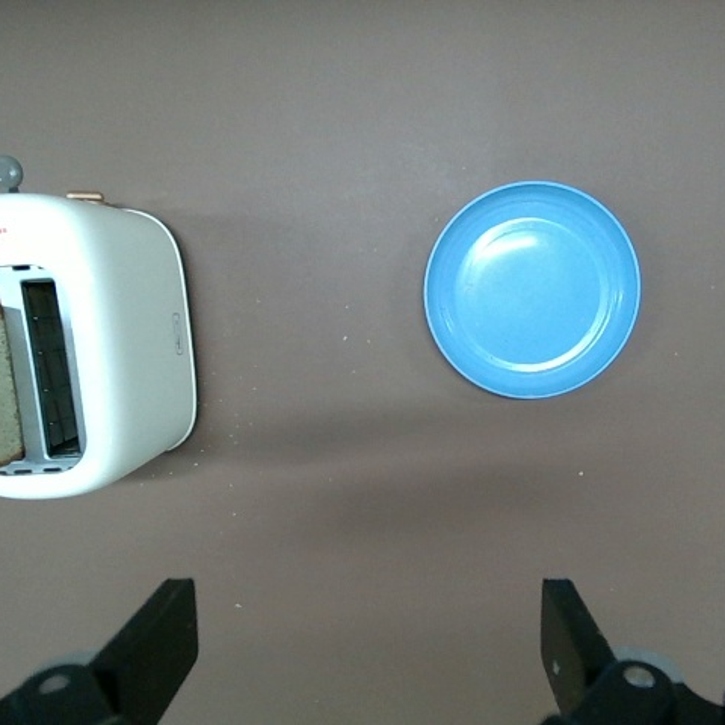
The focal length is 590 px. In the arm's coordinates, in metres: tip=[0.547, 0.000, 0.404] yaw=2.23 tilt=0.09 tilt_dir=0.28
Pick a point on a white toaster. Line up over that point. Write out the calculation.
White toaster: at (101, 355)
Spot straight below the gripper: (411, 360)
Error right in the picture ≈ -0.217 m
Error up in the picture ≈ 0.033 m
Picture right, in the arm's axes = (cos(yaw), sin(yaw)) = (cos(2.23), sin(2.23)) = (-0.612, 0.790)
Picture up, in the arm's axes = (-sin(yaw), cos(yaw)) = (-0.790, -0.612)
Move = error right × picture right + error up × picture up = -0.217 × (-0.612, 0.790) + 0.033 × (-0.790, -0.612) = (0.107, -0.192) m
Goal = tip + move = (0.547, 0.000) + (0.107, -0.192) = (0.654, -0.192) m
Length of the move = √(0.107² + (-0.192)²) = 0.220 m
Lined up already (within 0.02 m)? 0.220 ≥ 0.02, so no
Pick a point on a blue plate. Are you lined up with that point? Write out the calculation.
Blue plate: at (533, 287)
Spot straight below the gripper: (411, 360)
Error right in the picture ≈ 0.117 m
Error up in the picture ≈ 0.068 m
Picture right, in the arm's axes = (cos(yaw), sin(yaw)) = (cos(2.23), sin(2.23)) = (-0.612, 0.790)
Picture up, in the arm's axes = (-sin(yaw), cos(yaw)) = (-0.790, -0.612)
Move = error right × picture right + error up × picture up = 0.117 × (-0.612, 0.790) + 0.068 × (-0.790, -0.612) = (-0.125, 0.051) m
Goal = tip + move = (0.547, 0.000) + (-0.125, 0.051) = (0.422, 0.051) m
Length of the move = √((-0.125)² + 0.051²) = 0.135 m
Lined up (within 0.02 m)? 0.135 ≥ 0.02, so no
